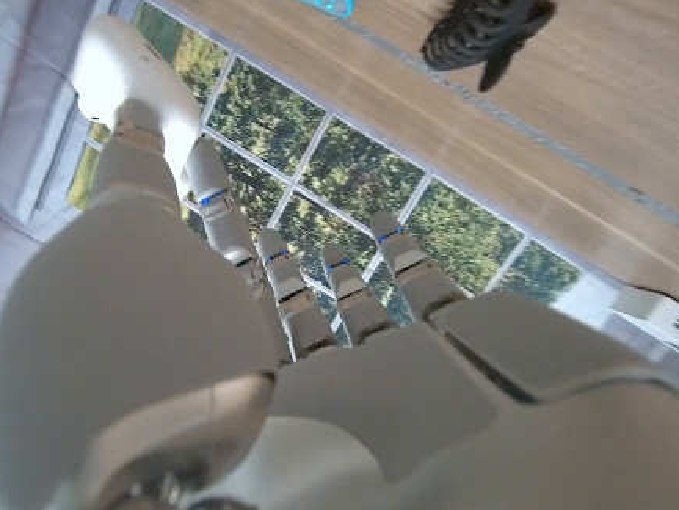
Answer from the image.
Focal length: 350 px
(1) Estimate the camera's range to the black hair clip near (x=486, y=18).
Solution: Roughly 0.216 m.
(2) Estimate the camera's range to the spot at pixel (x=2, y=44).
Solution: Roughly 0.579 m.
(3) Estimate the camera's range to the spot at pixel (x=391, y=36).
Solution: Roughly 0.336 m.
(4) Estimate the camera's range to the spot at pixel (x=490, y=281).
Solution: Roughly 0.668 m.
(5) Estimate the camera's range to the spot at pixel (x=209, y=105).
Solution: Roughly 0.611 m.
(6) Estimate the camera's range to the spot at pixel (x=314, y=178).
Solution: Roughly 0.633 m.
